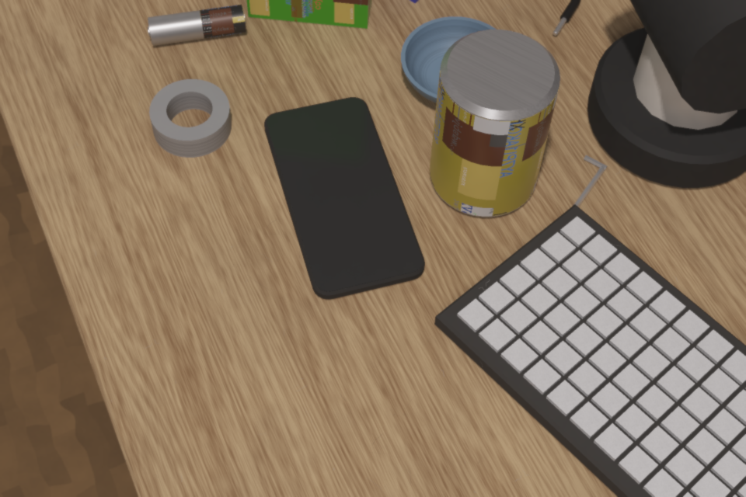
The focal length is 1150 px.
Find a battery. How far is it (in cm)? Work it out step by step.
Location: (196, 25)
Edges: (148, 31), (244, 18)
Size in the image = √((244 - 148)² + (31 - 18)²) = 97 px
Actual size ≈ 7.0 cm
Depth = focal length · actual size / size in the image = 1150 · 7.0 / 97 = 83.0 cm
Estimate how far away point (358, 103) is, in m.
0.820
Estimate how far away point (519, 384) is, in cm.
69.6
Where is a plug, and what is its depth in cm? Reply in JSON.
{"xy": [566, 15], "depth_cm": 87.3}
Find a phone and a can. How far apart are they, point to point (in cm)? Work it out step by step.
Phone: pixel (343, 198), depth ≈ 77.5 cm
Can: pixel (492, 121), depth ≈ 69.1 cm
Offset across the image ≈ 10.1 cm
Depth offset = 77.5 - 69.1 = 8.4 cm
Straight-line distance = √(offset across the image² + depth offset²) = √(10.1² + 8.4²) = 13.1 cm
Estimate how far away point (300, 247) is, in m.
0.759
